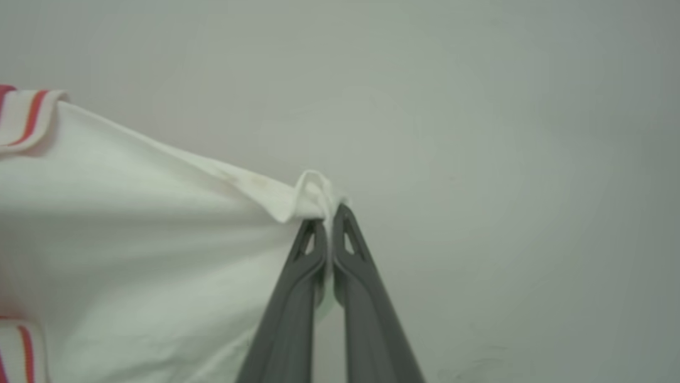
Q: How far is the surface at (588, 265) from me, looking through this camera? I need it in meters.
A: 0.397 m.
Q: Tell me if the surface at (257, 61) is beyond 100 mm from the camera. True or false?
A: True.
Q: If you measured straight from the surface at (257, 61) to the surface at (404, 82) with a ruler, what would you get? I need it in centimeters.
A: 13.8 cm.
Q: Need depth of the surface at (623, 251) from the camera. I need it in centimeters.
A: 40.0 cm.
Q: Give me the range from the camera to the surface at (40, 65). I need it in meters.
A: 0.244 m.
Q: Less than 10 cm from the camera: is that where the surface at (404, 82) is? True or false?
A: False.
